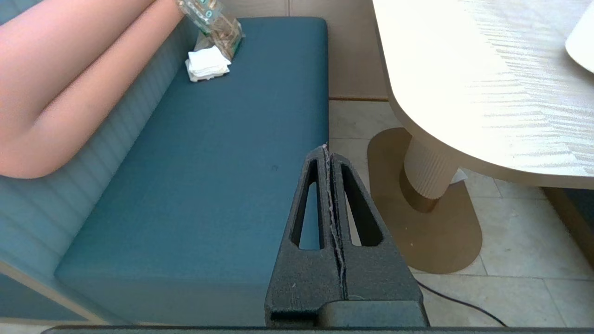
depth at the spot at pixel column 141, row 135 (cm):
83.4
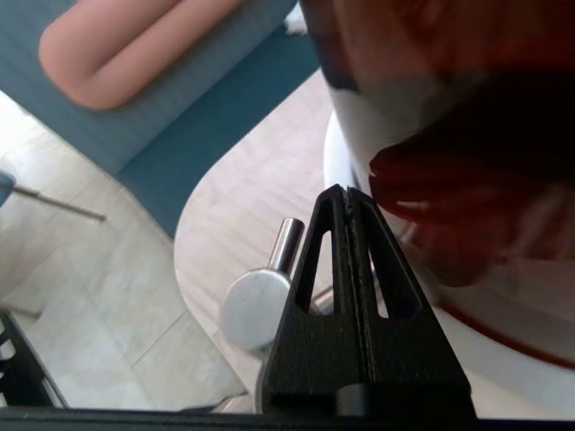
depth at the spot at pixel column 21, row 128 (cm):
250.1
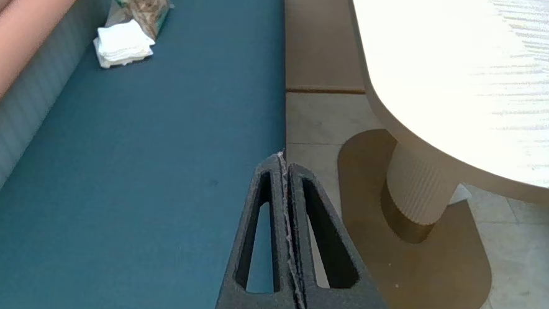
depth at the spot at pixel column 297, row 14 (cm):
154.3
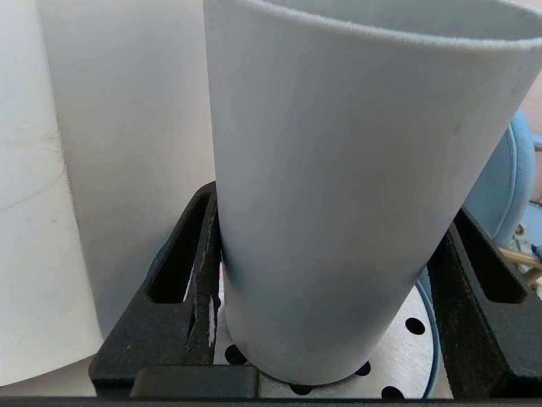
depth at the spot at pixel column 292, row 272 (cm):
9.2
